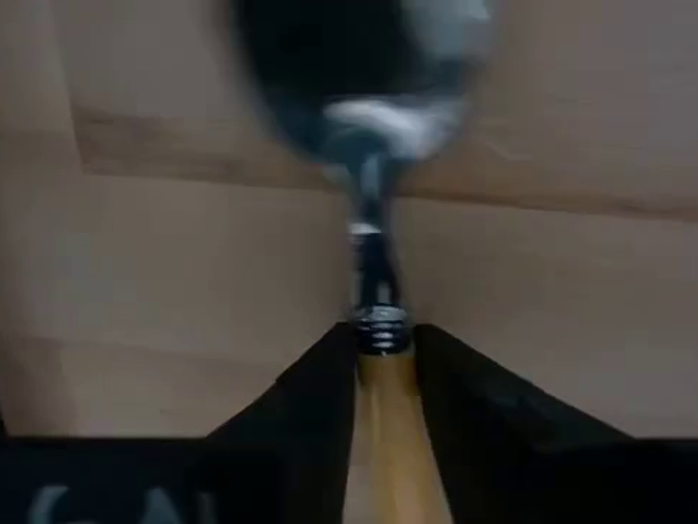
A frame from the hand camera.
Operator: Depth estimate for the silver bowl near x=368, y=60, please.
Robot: It's 0.079 meters away.
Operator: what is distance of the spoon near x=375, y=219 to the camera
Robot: 0.092 meters or so.
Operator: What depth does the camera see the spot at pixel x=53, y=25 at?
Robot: The camera is 0.091 meters from the spot at pixel x=53, y=25.
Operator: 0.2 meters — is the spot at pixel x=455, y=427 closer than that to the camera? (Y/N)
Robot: Y
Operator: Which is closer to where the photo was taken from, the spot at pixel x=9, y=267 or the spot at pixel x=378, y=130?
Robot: The spot at pixel x=378, y=130 is closer.
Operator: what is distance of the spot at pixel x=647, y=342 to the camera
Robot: Maybe 0.098 meters.
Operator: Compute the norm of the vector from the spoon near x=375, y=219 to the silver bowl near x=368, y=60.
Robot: They're about 0.028 meters apart.
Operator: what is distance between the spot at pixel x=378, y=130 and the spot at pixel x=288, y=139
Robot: Around 0.017 meters.
